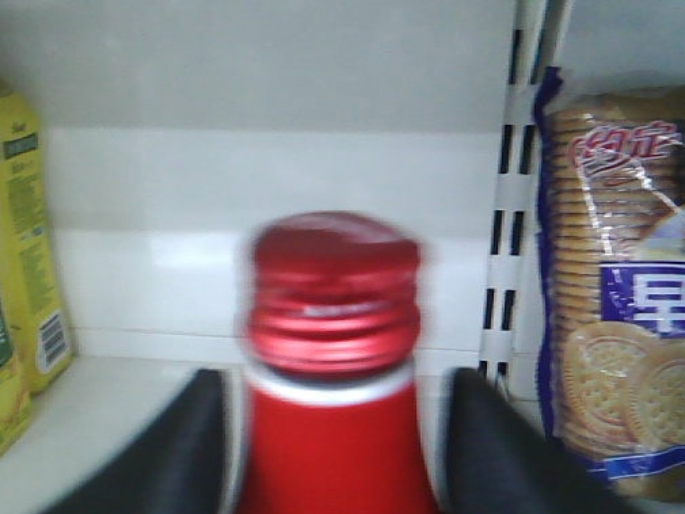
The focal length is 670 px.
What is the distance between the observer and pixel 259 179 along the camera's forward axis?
393mm

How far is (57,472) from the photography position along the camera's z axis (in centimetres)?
33.5

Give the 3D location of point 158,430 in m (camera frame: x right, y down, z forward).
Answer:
(-0.026, 0.025, 0.095)

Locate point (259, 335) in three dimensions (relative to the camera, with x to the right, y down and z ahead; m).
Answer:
(-0.011, 0.011, 0.092)

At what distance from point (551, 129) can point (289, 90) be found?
144 millimetres

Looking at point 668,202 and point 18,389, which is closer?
point 668,202

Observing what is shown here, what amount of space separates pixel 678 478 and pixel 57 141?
0.371 m

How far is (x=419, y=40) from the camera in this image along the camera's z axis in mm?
355

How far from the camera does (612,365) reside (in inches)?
11.89

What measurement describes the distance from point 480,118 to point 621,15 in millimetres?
84

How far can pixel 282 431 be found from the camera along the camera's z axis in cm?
9.1

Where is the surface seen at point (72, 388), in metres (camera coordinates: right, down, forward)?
(-0.164, 0.080, 0.408)

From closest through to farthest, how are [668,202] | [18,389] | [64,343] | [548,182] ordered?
[668,202]
[548,182]
[18,389]
[64,343]

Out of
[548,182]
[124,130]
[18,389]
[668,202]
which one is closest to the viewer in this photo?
[668,202]

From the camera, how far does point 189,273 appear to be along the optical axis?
420 millimetres

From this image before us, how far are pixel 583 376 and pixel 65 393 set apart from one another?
0.962 ft

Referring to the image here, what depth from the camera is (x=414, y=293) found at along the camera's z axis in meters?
0.097

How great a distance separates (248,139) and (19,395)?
187 mm

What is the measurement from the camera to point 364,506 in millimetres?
75

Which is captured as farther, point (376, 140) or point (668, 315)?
point (376, 140)

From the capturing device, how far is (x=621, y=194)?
296 mm

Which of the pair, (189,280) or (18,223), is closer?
(18,223)

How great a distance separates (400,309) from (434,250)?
309 millimetres
